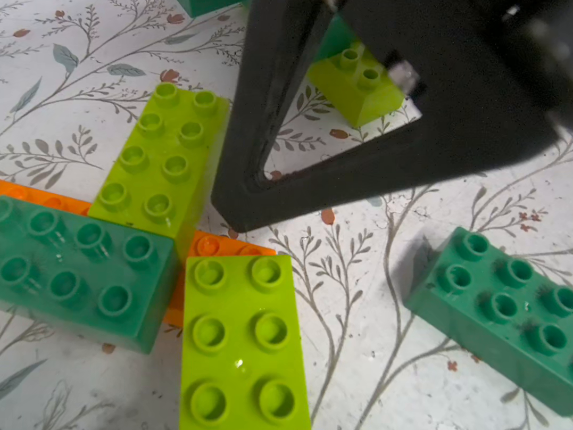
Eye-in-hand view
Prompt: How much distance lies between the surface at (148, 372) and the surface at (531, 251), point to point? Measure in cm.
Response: 16.2 cm

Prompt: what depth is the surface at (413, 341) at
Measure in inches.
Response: 5.4 in

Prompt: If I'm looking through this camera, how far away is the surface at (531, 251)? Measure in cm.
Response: 16.0 cm

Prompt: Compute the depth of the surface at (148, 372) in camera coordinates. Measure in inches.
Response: 4.7 in

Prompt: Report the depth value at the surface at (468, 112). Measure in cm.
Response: 6.6 cm

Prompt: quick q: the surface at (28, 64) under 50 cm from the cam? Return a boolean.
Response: true

